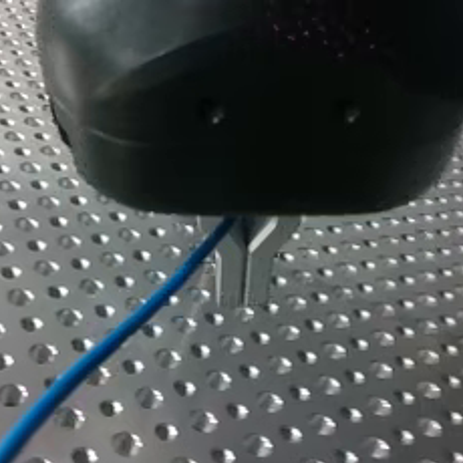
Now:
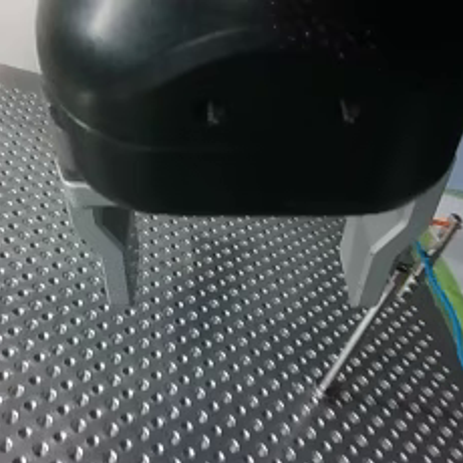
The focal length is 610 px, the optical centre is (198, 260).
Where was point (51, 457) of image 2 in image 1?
out of view
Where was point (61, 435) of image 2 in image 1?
out of view
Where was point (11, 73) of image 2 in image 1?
out of view
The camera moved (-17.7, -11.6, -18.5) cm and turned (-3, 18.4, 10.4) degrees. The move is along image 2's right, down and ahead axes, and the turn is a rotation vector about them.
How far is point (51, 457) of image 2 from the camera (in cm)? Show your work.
In image 1: out of view, so can't triangulate
Depth ≈ 35.1 cm
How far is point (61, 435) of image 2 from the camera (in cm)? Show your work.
In image 1: out of view, so can't triangulate
Depth ≈ 36.2 cm
